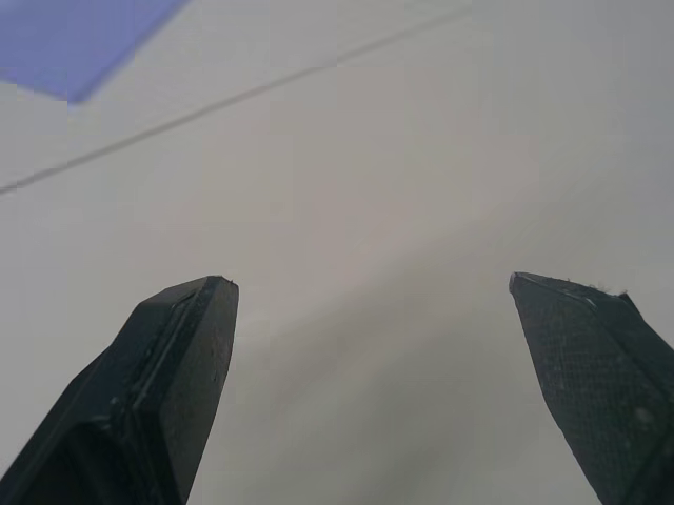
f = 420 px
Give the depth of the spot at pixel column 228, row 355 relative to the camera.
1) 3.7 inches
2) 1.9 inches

1) 3.7 inches

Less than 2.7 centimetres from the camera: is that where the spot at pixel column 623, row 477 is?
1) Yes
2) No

2) No

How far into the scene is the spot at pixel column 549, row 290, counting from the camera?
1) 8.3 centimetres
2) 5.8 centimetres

1) 8.3 centimetres

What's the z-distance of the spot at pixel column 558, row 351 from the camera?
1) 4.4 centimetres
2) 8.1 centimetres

2) 8.1 centimetres

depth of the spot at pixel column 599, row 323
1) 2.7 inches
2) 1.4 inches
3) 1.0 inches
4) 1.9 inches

1) 2.7 inches

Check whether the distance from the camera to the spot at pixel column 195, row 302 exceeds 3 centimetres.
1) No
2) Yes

2) Yes

